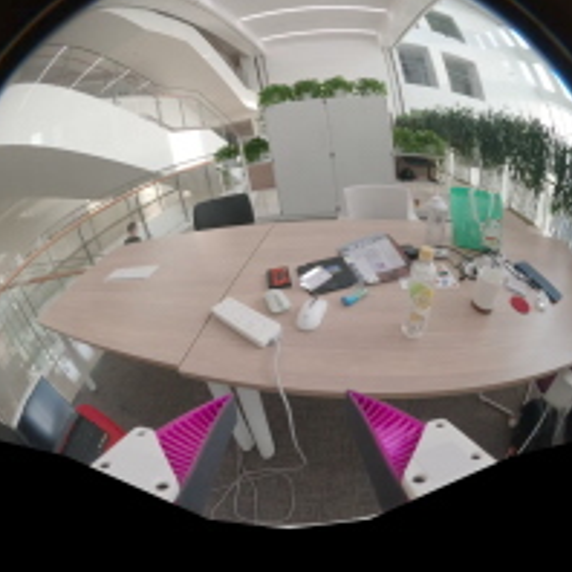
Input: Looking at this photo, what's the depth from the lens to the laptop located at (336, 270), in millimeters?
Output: 845 mm.
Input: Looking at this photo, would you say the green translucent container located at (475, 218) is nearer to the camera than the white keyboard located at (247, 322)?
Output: No.
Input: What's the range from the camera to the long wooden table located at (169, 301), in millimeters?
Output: I'd estimate 868 mm.
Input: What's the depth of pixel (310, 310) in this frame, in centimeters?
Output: Depth: 65.2 cm.
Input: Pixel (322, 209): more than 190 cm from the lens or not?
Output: Yes.
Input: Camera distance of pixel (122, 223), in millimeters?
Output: Its depth is about 3090 mm.
